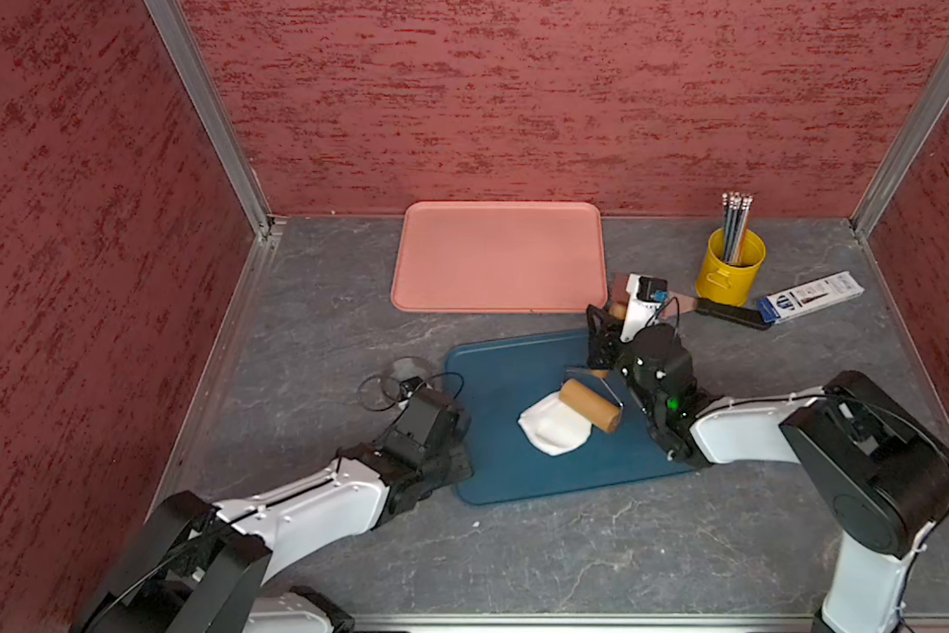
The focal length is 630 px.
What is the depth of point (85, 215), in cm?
78.6
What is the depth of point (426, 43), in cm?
97.8
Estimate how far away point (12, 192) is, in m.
0.671
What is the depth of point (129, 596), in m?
0.435
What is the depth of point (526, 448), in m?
0.931
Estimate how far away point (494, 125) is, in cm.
110.1
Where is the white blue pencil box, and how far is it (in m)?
(788, 303), 1.096 m
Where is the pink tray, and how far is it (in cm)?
(450, 256), 117.9 cm
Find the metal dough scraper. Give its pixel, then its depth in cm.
(754, 316), 107.9 cm
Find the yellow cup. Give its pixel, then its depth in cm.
(721, 283), 104.2 cm
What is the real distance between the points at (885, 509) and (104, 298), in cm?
91.1
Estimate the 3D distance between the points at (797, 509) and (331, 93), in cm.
96.8
